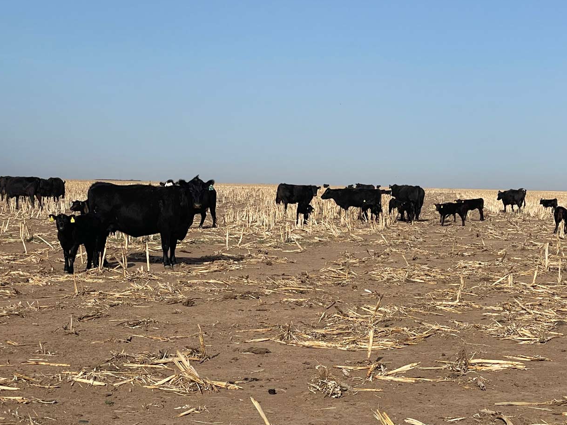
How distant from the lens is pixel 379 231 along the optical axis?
74.2 feet

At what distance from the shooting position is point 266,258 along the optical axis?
14.9m

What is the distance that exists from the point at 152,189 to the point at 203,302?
5.07m

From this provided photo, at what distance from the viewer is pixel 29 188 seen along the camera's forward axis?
109 ft

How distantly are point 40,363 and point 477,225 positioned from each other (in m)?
22.3

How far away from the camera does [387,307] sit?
936 cm

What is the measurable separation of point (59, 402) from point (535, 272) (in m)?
9.12

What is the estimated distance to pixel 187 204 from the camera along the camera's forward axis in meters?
14.2

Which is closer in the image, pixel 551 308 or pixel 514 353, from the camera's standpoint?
pixel 514 353

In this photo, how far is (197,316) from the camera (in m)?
8.86

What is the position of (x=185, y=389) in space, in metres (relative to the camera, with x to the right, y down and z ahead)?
(-0.86, 1.57, 5.55)

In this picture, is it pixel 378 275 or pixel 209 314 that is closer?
pixel 209 314

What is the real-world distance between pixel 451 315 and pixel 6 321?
6.17 meters

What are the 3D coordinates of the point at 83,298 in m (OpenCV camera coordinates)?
(-3.15, 1.35, 9.86)

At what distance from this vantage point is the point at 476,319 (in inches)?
347

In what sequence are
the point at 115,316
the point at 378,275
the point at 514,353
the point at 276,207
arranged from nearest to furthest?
the point at 514,353 < the point at 115,316 < the point at 378,275 < the point at 276,207

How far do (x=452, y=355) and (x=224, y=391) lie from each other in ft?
8.78

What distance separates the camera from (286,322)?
8460mm

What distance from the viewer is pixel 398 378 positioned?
5914mm

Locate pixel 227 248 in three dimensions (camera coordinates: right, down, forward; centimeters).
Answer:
(-150, 97, 1689)

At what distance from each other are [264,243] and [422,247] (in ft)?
14.9

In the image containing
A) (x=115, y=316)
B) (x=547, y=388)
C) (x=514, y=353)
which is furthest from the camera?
(x=115, y=316)

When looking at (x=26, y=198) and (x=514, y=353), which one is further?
(x=26, y=198)
